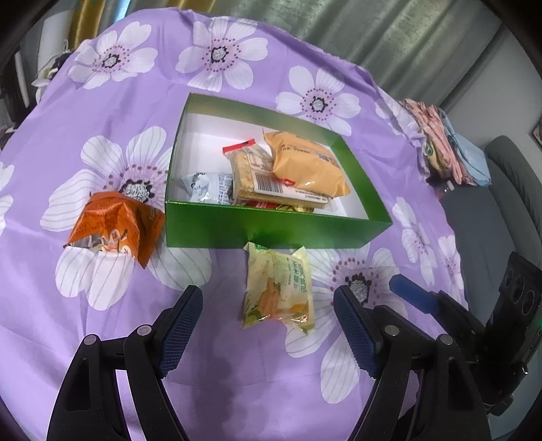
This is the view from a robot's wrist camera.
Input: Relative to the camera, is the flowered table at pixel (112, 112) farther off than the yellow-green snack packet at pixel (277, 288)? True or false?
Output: True
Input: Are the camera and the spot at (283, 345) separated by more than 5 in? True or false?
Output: True
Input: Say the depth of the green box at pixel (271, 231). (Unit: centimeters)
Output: 19.6 cm
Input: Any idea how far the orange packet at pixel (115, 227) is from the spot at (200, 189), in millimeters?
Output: 86 mm
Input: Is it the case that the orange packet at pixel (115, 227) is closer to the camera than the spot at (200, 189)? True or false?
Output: True
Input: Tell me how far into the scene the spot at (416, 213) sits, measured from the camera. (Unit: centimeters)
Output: 52.6 cm
